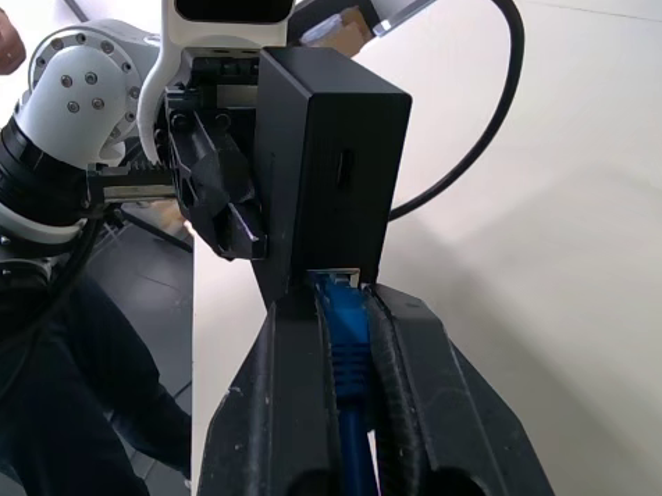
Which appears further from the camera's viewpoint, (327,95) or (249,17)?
(249,17)

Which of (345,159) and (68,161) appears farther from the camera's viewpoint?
(68,161)

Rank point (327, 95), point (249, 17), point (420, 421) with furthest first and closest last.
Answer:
point (249, 17), point (327, 95), point (420, 421)

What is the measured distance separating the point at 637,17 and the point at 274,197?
397 millimetres

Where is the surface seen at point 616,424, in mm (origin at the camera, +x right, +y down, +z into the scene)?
(102, 64, 204)

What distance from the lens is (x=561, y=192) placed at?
1.012 feet

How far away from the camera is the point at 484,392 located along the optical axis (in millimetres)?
69

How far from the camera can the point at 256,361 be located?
71 mm

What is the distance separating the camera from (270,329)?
76mm

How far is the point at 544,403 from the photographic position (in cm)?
22.5

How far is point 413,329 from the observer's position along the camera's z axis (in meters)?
0.076

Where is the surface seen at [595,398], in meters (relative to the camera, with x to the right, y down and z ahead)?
(0.100, 0.057, 0.215)

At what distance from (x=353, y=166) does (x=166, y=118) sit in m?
0.109

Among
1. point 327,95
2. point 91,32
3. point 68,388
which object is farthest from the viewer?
point 68,388

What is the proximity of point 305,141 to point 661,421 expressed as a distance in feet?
0.572

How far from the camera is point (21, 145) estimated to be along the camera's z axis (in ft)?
0.830

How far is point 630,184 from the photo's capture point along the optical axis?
0.288m

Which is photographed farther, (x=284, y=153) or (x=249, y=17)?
(x=249, y=17)

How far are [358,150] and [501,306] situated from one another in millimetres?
195

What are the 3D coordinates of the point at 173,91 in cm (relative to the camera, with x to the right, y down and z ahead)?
(-5.3, -5.3, 18.0)

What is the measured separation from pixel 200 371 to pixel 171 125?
0.205m

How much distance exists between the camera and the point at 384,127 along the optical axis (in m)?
0.100

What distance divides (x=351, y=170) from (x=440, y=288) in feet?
0.693
